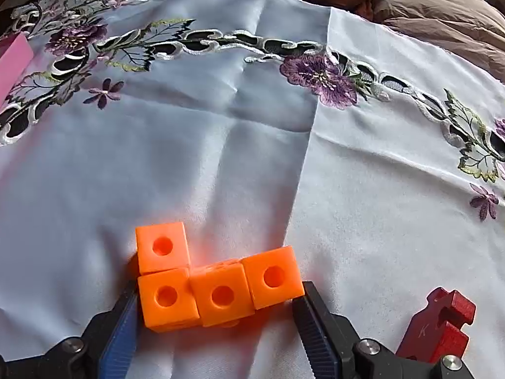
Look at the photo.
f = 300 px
What's the range from the camera to the red block seen at (435, 335)? Measure in centimeters. Return JSON.

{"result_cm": 8.7}

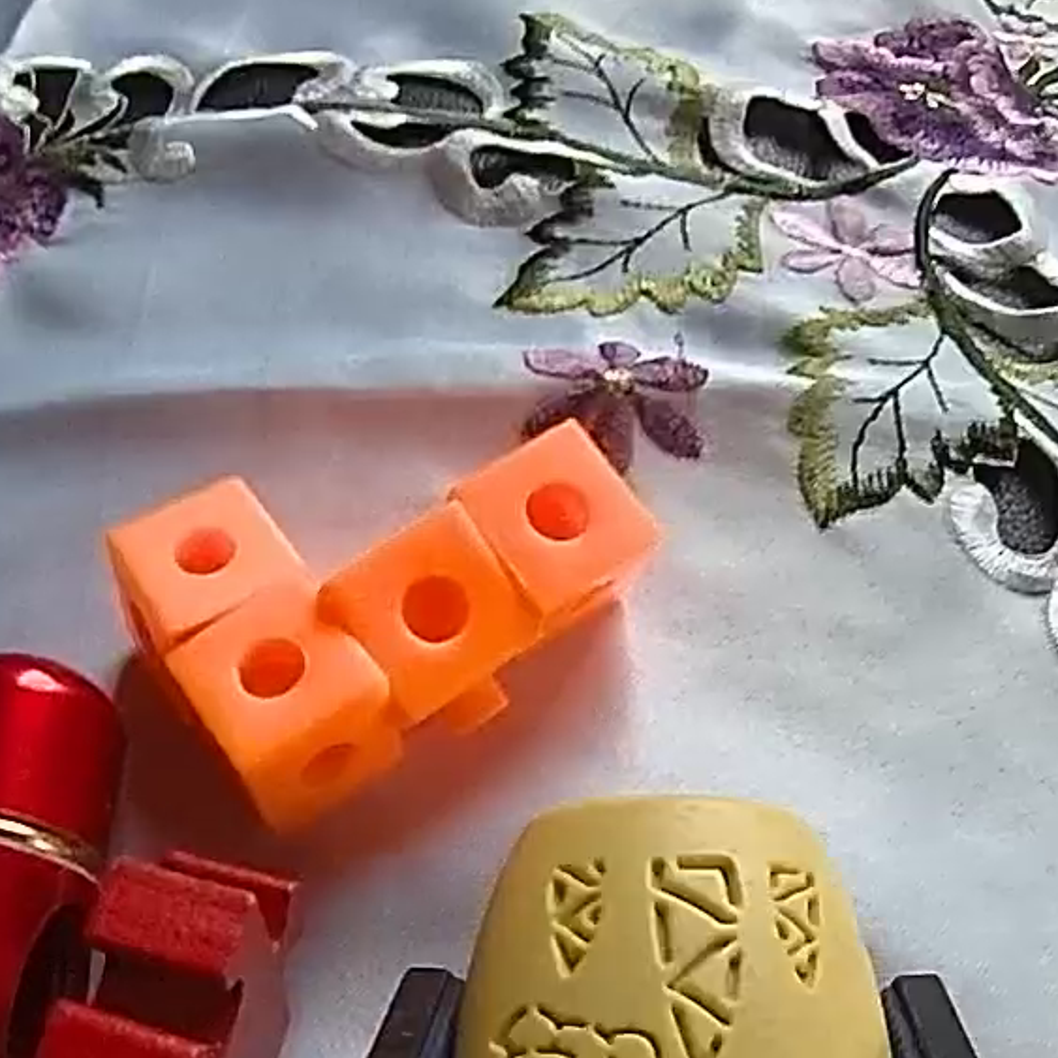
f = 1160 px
What's the range from the camera to the red cylinder seen at (2, 829)? Measure in centimeters. Return JSON.

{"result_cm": 10.9}

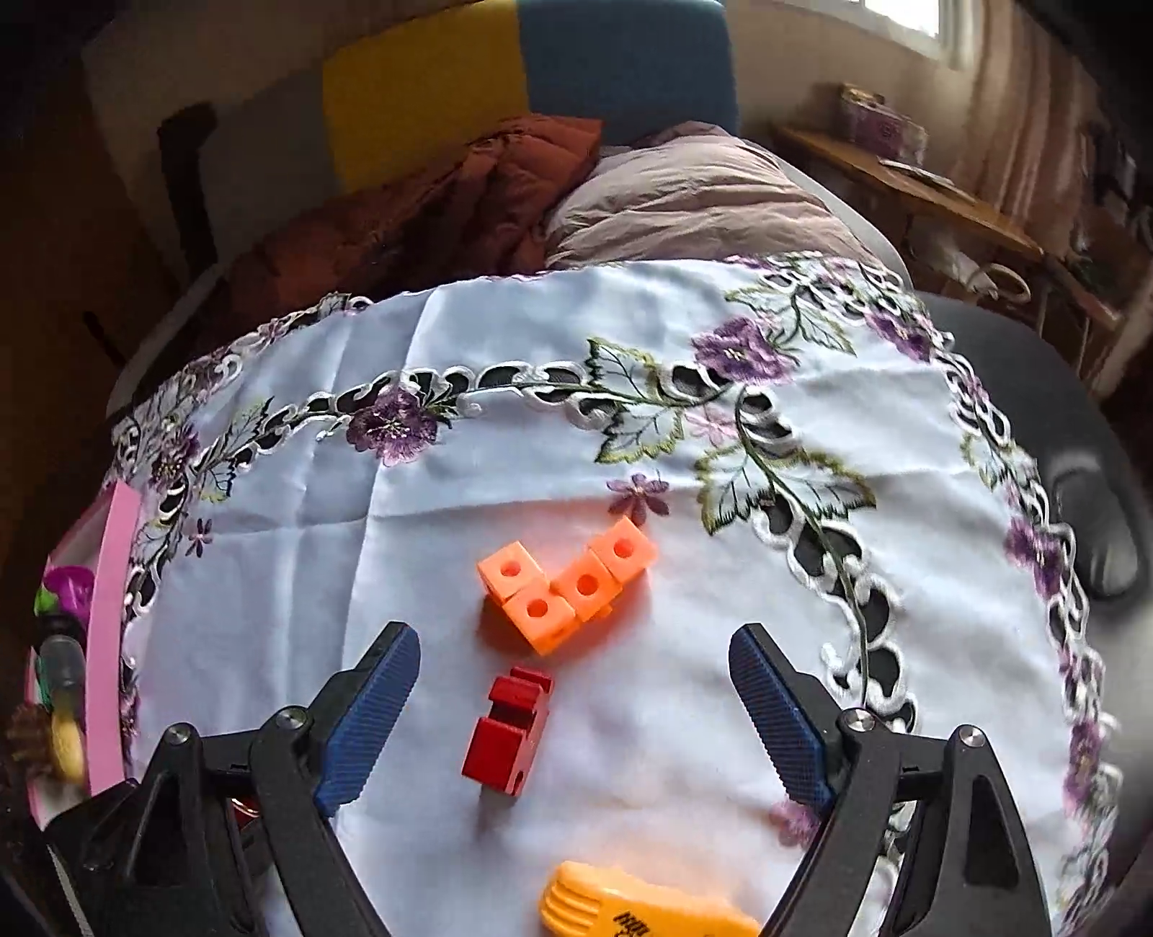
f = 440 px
What's the range from the camera to the orange block seen at (622, 548)? Measure in centimeters. Return JSON.

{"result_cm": 16.8}

